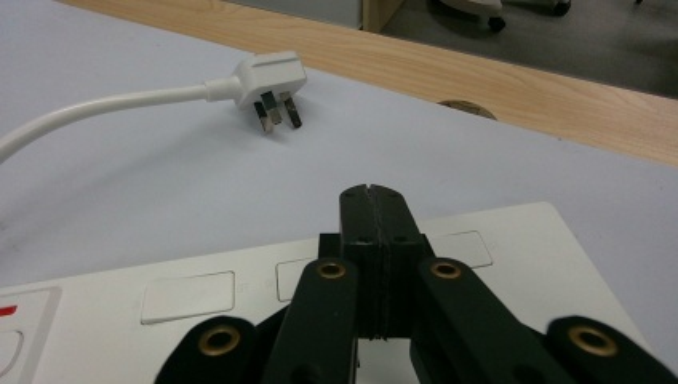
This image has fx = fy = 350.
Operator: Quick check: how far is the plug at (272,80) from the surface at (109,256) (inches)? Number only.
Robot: 4.4
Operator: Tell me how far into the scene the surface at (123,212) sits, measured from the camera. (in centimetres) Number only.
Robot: 16.6
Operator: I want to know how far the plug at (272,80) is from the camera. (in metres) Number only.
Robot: 0.176
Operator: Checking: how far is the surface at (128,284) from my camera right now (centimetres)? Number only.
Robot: 11.6
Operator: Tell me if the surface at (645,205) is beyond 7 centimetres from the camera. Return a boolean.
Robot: true
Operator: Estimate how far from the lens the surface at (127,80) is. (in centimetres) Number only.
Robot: 23.4
